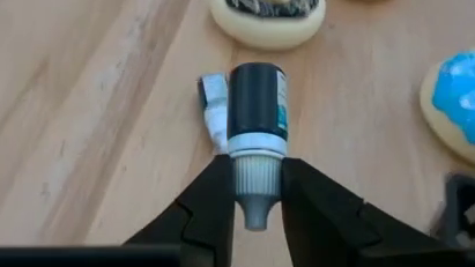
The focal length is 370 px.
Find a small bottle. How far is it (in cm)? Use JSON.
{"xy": [257, 94], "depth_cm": 11.6}
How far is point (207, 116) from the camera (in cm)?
21.3
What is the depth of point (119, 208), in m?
0.190
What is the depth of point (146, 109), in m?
0.227
